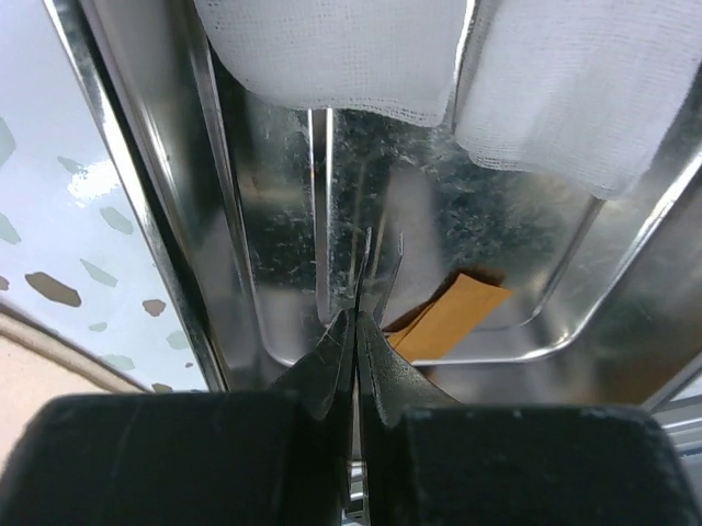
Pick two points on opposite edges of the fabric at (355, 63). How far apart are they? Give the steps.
Real span ≈ 4.7 cm
Endpoints: (223, 63), (454, 63)
Span in pixels = 454 - 223 = 231 px
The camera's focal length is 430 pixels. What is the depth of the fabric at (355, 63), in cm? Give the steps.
Depth = focal length · real span / span in pixels = 430 · 4.7 / 231 = 8.7 cm
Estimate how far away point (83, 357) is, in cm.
18.1
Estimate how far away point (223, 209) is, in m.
0.12
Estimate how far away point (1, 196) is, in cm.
12.5
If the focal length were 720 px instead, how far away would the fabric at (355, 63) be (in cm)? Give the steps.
Depth = focal length · real span / span in pixels = 720 · 4.7 / 231 = 14.6 cm
